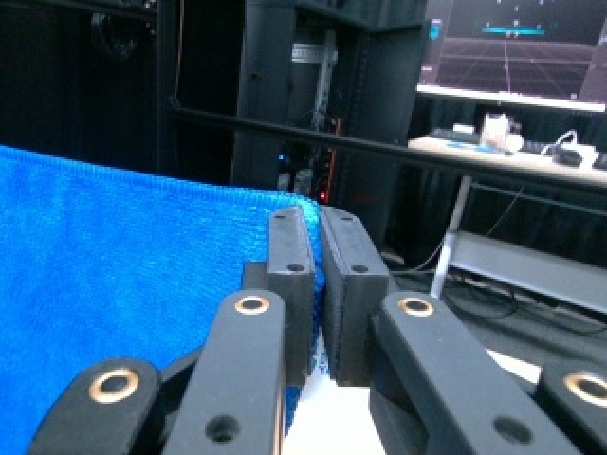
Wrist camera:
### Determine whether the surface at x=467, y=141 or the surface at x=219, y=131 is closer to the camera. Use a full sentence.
Of the two, the surface at x=467, y=141 and the surface at x=219, y=131, the one nearest the camera is the surface at x=467, y=141.

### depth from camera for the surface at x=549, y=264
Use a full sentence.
The camera's distance to the surface at x=549, y=264 comes out to 1.49 metres.

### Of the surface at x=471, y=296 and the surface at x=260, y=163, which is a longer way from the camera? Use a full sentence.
Given the surface at x=471, y=296 and the surface at x=260, y=163, the farther one from the lens is the surface at x=471, y=296.

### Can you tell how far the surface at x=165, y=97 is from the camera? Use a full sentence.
Along the camera's viewing axis, the surface at x=165, y=97 is 1.42 metres out.

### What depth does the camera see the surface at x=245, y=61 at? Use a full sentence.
The z-distance from the camera to the surface at x=245, y=61 is 1.46 metres.

